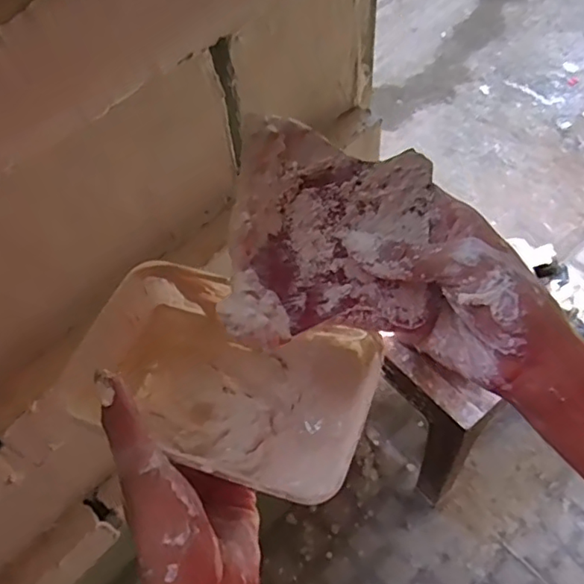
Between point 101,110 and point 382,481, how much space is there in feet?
4.474

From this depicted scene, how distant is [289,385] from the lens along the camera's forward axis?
1.152ft

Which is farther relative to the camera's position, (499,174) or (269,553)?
(499,174)

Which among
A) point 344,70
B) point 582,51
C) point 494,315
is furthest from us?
point 582,51

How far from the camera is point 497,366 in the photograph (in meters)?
0.292

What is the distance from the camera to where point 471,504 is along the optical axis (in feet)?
4.871

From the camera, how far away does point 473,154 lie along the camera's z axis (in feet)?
7.084

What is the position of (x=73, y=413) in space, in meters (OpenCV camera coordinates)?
(-0.124, 0.069, 0.318)

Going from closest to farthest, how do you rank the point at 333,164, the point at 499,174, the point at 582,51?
the point at 333,164, the point at 499,174, the point at 582,51

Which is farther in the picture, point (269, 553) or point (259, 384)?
point (269, 553)

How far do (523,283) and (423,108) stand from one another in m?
2.234

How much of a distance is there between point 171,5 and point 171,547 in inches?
12.80

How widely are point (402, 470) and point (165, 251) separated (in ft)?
3.921

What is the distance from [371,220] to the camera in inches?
12.23

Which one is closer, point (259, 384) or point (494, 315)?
point (494, 315)

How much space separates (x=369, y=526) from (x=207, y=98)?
1.270 meters

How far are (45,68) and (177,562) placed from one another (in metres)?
0.282

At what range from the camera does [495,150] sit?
7.084 ft

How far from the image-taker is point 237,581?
279 millimetres

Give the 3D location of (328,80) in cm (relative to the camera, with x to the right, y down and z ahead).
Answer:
(3.9, -22.7, 60.0)

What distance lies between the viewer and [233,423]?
336 mm

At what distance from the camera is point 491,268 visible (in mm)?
273

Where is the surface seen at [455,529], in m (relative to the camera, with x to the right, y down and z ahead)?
(0.419, 0.610, 1.436)
